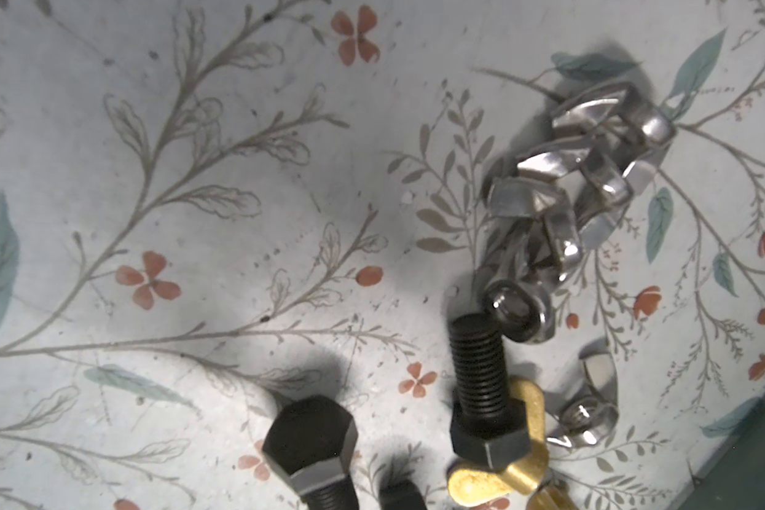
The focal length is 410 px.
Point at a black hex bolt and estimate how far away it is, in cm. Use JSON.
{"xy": [309, 444], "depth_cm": 11.1}
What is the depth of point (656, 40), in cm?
11.6
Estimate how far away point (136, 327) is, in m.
0.108
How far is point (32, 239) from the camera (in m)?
0.096
